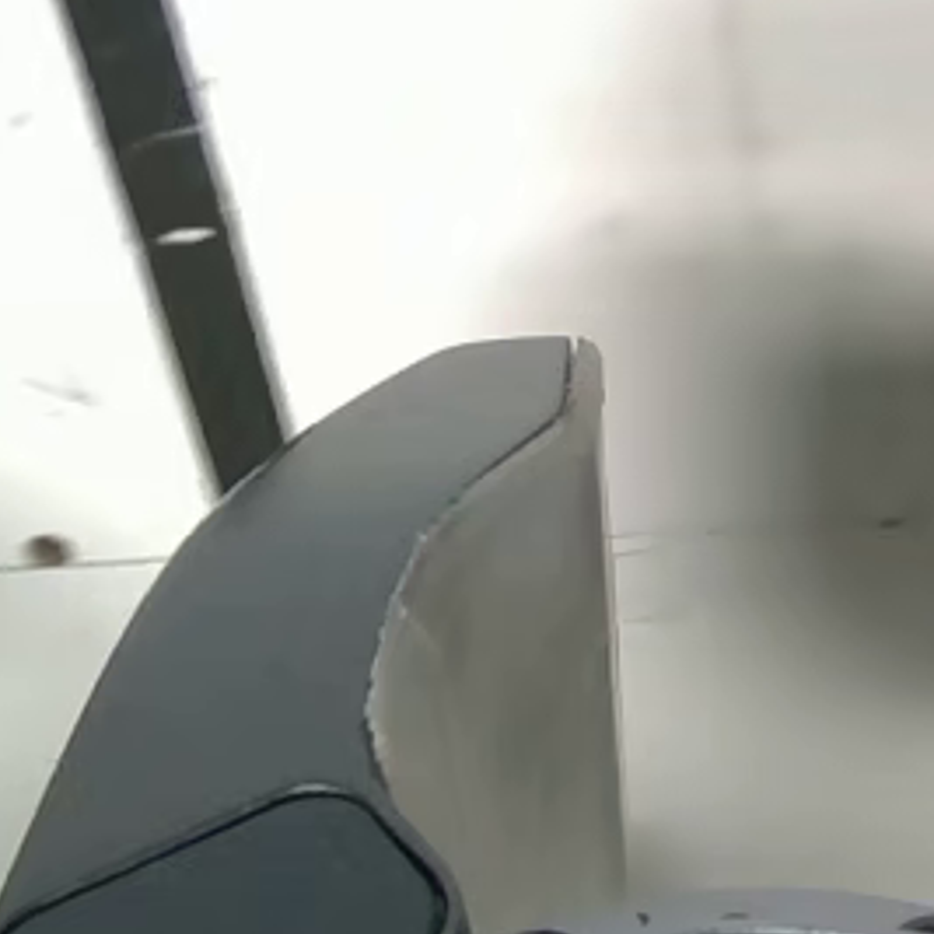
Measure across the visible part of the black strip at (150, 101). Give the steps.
Physical size ≈ 1.8 cm
Endpoints: (98, 117), (192, 90)
Size in the image = √((192 − 98)² + (117 − 90)²) = 98 px
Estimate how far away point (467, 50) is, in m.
0.225
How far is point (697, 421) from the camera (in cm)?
25.7
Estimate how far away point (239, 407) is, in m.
0.263
